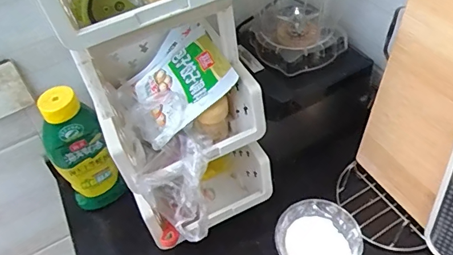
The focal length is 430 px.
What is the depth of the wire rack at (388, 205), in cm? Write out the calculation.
Edge pixels: (344, 168), (421, 251)
Real size ~ 18.2 cm
Size in pixels = sqrt((421 - 344)**2 + (251 - 168)**2) = 113 px
Distance = focal length * real size / size in pixels = 430 * 18.2 / 113 = 69.3 cm
